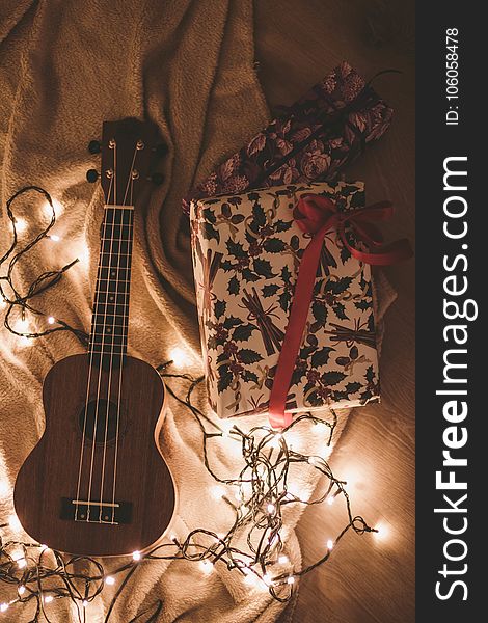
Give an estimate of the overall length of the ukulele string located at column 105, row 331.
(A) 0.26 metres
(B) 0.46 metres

B

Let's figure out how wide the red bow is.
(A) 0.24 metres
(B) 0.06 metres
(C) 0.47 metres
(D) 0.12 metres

D

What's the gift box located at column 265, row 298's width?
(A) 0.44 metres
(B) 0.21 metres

B

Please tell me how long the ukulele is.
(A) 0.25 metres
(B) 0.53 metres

B

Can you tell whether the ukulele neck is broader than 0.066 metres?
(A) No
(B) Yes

A

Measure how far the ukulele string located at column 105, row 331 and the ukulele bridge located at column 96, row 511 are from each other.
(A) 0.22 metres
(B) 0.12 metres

A

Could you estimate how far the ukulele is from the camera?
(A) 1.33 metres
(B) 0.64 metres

A

